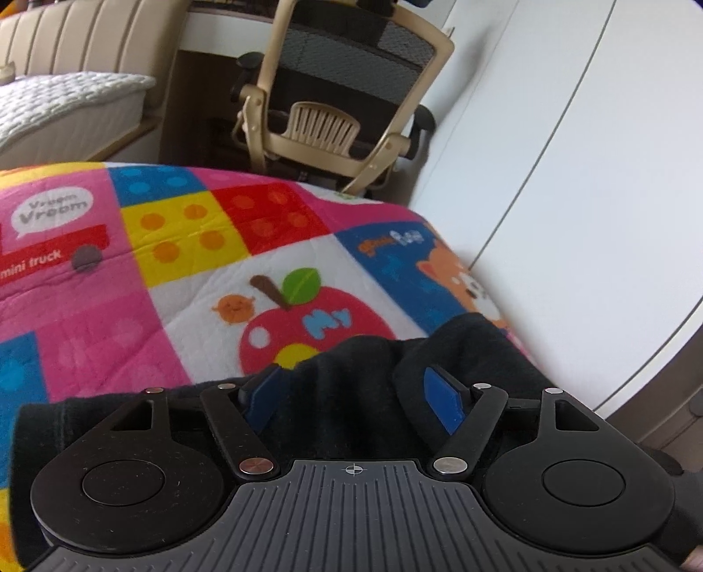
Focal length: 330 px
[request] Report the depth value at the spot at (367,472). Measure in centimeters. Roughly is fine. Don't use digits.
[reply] Six centimetres.
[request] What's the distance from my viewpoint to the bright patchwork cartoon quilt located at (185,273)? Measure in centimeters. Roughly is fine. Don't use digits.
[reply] Twenty-four centimetres.
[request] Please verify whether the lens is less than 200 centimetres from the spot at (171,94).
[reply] Yes.
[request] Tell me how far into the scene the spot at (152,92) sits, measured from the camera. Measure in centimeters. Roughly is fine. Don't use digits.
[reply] Eighty-six centimetres.
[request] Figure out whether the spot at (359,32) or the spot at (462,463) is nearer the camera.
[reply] The spot at (462,463).
